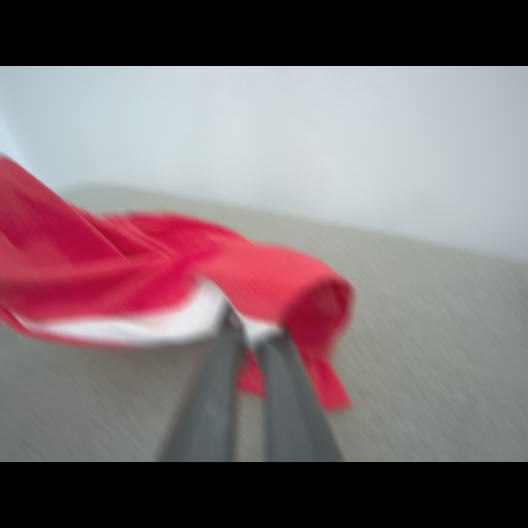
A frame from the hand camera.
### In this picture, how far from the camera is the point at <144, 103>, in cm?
~65.1 cm

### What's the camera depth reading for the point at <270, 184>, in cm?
~60.5 cm

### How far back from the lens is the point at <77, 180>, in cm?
~90.0 cm

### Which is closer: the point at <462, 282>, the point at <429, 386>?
the point at <429, 386>

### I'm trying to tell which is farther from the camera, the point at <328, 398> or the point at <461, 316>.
the point at <461, 316>

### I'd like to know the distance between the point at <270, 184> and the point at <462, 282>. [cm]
~41.9 cm

